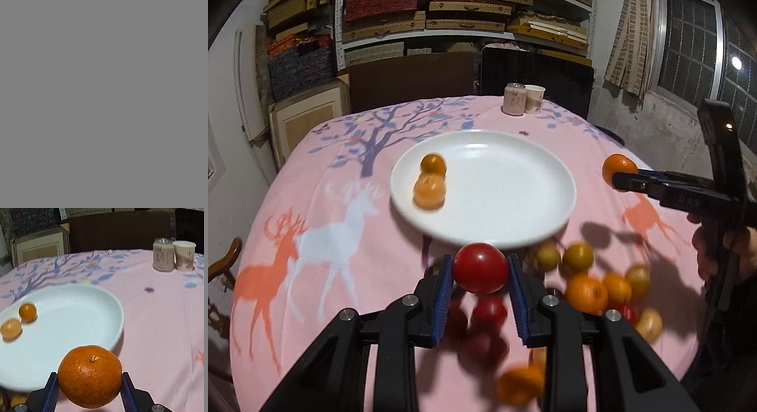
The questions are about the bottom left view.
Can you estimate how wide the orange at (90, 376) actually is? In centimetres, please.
Around 4.3 cm across.

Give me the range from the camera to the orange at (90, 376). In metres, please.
Looks like 0.100 m.

